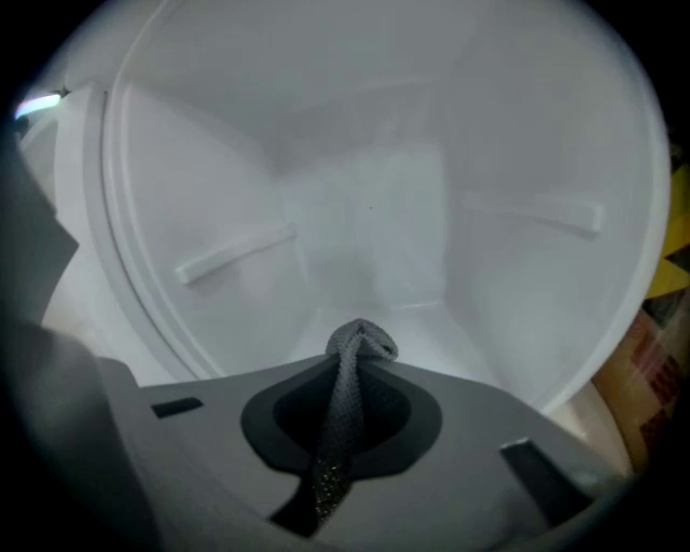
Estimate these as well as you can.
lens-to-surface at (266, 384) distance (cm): 6.0
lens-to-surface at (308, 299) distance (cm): 22.2
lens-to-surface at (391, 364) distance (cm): 8.8
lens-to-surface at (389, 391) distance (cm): 6.6
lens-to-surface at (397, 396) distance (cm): 6.1
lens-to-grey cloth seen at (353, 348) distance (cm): 10.1
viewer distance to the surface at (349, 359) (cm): 9.5
